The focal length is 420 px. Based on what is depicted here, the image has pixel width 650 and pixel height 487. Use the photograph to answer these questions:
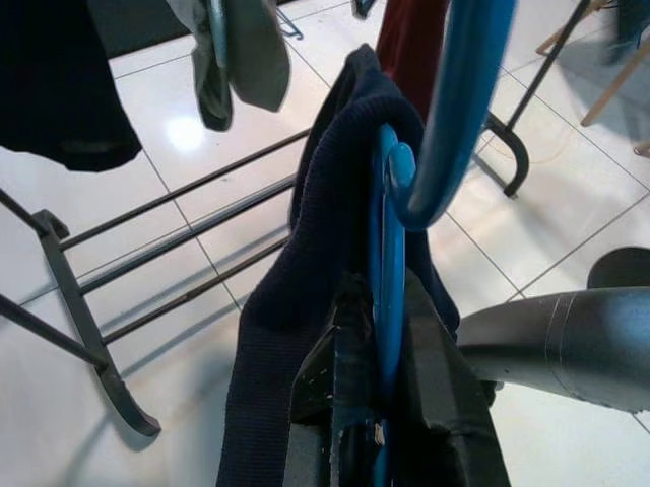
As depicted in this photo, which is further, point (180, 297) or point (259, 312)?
point (180, 297)

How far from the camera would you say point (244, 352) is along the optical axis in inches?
4.95

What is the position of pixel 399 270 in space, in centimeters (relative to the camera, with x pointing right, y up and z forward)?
(1.2, -0.5, 7.1)

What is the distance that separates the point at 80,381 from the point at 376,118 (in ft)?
2.55

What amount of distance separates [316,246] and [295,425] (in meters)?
0.06

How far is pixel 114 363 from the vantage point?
2.361 feet

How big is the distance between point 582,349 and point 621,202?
2.967 feet

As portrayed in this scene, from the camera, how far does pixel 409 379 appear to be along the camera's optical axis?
0.06 metres

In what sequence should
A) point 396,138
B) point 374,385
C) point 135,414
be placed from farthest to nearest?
point 135,414 > point 396,138 > point 374,385

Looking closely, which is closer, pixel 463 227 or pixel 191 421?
pixel 191 421

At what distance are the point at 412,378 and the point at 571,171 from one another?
3.887 feet

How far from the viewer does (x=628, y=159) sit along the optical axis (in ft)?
3.59

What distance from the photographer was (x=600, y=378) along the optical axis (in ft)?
1.03

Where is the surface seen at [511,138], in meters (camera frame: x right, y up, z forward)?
(0.430, 0.242, 0.952)

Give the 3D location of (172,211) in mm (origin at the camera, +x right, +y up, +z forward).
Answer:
(-334, 66, 885)

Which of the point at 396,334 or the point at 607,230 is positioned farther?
the point at 607,230

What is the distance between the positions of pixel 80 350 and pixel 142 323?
0.798 ft

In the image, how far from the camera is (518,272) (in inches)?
35.92

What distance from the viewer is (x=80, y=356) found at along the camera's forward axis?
1.682ft

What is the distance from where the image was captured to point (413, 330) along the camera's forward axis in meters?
0.07

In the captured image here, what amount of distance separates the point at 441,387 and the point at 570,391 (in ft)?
1.16

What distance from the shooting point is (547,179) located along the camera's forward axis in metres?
1.05

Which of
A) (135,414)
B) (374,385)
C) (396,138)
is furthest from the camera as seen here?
(135,414)
